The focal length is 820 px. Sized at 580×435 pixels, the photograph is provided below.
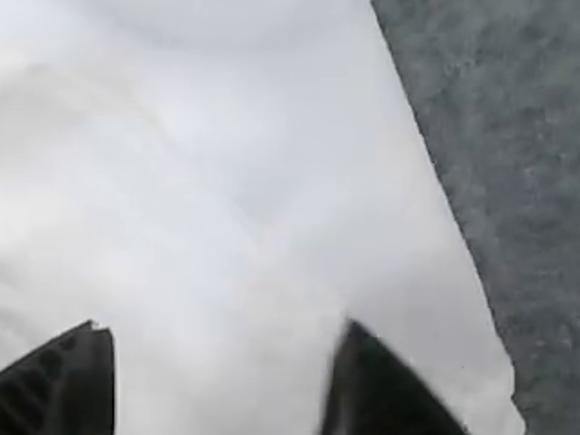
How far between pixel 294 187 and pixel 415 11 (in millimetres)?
45

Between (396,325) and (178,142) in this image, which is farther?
(396,325)

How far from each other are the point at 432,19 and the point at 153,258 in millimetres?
81

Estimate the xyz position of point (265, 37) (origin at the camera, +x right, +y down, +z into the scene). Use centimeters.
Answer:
(-0.5, -3.8, 17.8)

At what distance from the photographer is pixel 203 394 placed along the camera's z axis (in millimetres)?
206

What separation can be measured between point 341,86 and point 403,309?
2.30 inches

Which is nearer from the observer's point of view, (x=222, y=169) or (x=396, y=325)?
(x=222, y=169)

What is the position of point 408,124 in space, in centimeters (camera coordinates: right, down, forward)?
(2.6, -2.1, 19.1)

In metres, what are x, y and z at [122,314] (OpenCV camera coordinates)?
(-0.040, 0.023, 0.194)

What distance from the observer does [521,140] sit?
199 mm

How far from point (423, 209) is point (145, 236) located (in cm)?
6.5

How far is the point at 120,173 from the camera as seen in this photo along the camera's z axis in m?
0.182

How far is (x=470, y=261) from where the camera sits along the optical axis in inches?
8.16

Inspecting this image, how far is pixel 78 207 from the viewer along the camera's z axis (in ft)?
0.599

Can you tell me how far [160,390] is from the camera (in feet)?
0.665

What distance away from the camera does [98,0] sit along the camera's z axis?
0.550 feet

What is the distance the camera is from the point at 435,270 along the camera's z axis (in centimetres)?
20.6

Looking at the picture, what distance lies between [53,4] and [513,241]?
120 mm

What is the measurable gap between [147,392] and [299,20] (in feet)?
0.316

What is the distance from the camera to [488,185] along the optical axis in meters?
0.201

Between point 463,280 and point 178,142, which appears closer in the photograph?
point 178,142
